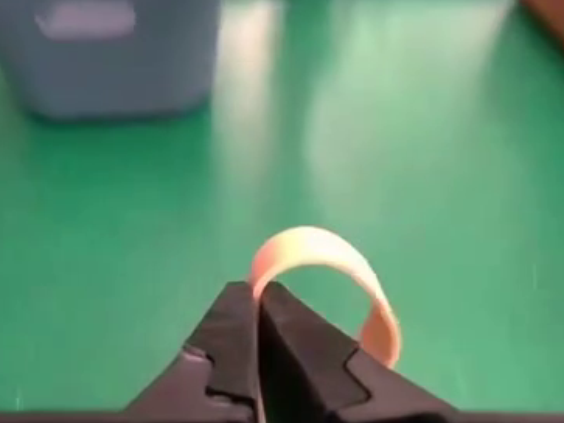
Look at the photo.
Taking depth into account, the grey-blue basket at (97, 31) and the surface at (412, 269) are 9.5 inches apart.
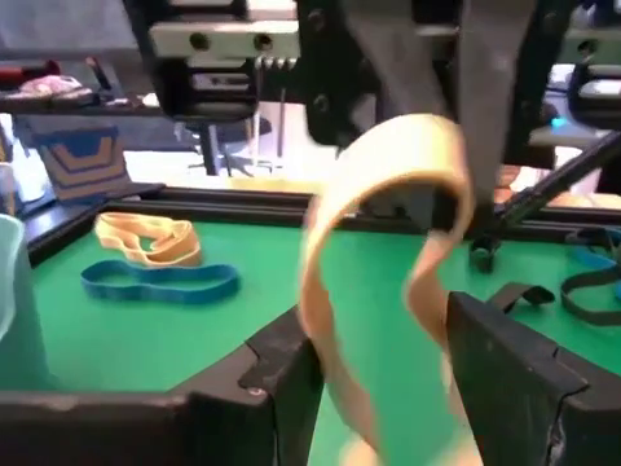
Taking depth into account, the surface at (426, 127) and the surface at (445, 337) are 2.2 inches apart.
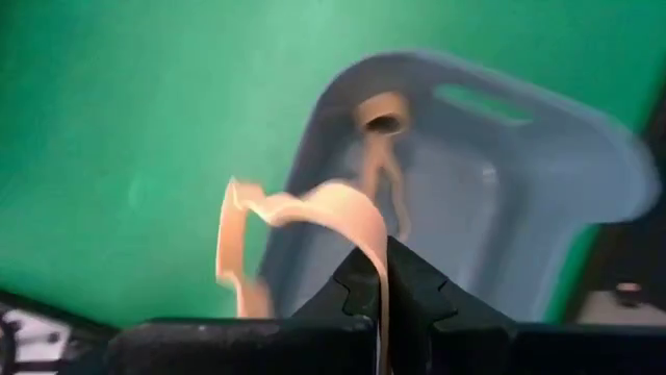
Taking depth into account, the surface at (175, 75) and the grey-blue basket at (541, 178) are 11.6 inches apart.
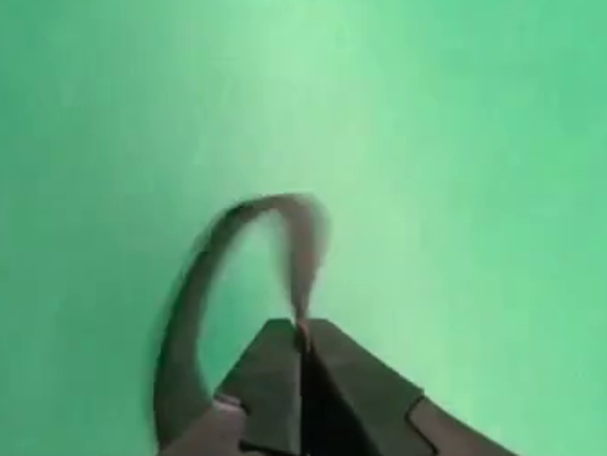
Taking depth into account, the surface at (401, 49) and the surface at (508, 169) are 2.1 inches apart.
